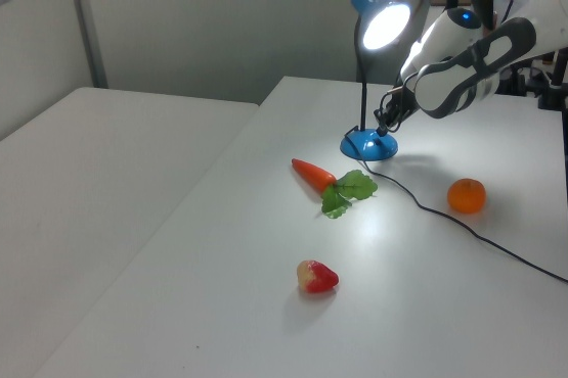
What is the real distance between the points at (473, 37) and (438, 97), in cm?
14.1
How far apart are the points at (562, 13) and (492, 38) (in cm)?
10.9
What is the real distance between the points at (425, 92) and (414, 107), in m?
0.197
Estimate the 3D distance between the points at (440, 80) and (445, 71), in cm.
1.8
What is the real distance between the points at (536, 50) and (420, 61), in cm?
27.3
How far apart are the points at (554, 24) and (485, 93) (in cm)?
21.6
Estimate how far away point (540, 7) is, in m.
0.980
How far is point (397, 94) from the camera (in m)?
1.324
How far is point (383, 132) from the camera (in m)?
1.446
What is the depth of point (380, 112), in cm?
136.2
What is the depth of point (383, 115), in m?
1.370
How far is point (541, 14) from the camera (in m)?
0.980
